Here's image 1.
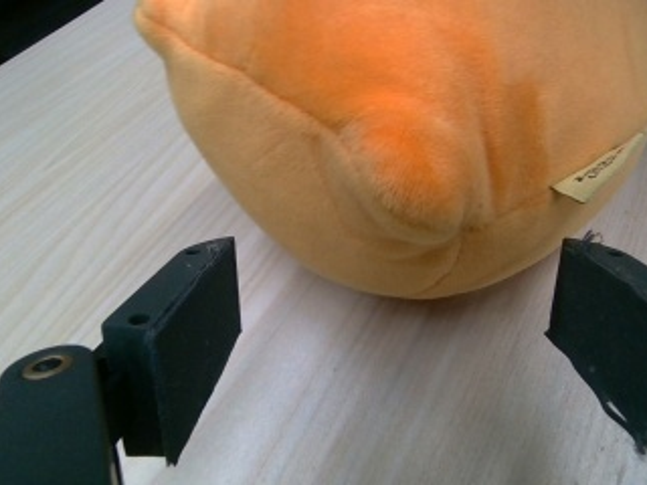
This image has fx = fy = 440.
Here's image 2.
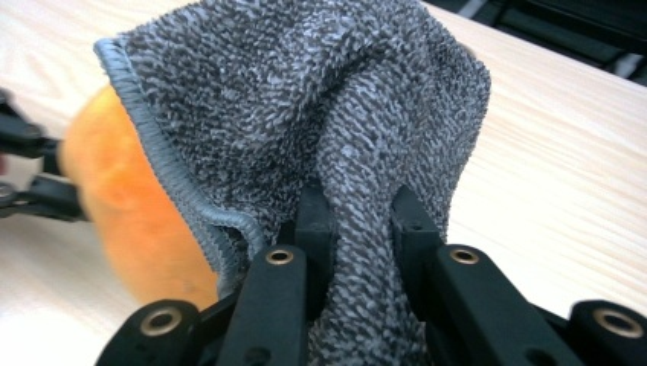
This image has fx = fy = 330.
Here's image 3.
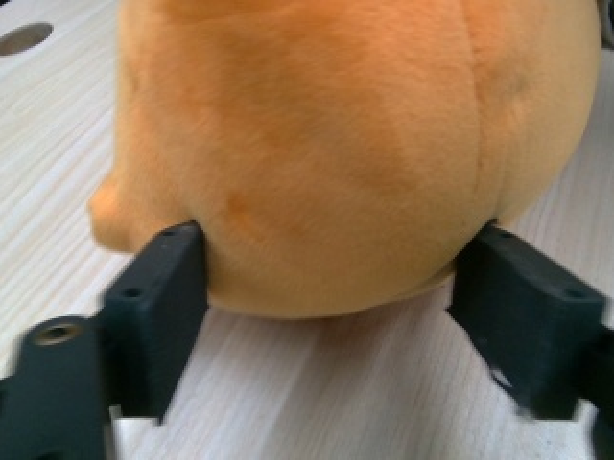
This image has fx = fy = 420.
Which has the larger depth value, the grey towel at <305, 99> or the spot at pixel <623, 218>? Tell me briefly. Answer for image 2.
Looks like the spot at pixel <623, 218>.
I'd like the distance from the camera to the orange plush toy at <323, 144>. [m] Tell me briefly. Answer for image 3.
I'd say 0.07 m.
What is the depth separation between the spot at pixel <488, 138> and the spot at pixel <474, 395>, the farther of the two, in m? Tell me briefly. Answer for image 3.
0.04 m.
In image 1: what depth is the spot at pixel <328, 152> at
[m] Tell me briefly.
The spot at pixel <328, 152> sits about 0.10 m away.
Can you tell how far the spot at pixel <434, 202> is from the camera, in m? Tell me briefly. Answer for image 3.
Estimated at 0.08 m.
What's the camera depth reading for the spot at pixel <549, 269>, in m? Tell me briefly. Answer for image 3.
Looks like 0.07 m.
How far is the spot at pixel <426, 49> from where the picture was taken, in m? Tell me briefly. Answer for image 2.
0.09 m.
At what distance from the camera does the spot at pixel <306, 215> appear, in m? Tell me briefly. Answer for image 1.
0.12 m, roughly.
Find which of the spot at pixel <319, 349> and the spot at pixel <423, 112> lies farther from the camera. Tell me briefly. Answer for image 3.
Looks like the spot at pixel <319, 349>.
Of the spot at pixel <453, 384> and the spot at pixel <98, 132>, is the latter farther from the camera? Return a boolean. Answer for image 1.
true
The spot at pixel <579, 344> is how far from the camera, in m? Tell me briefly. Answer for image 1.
I'd estimate 0.08 m.
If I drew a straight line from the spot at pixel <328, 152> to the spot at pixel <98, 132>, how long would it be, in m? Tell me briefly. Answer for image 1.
Best guess: 0.21 m.
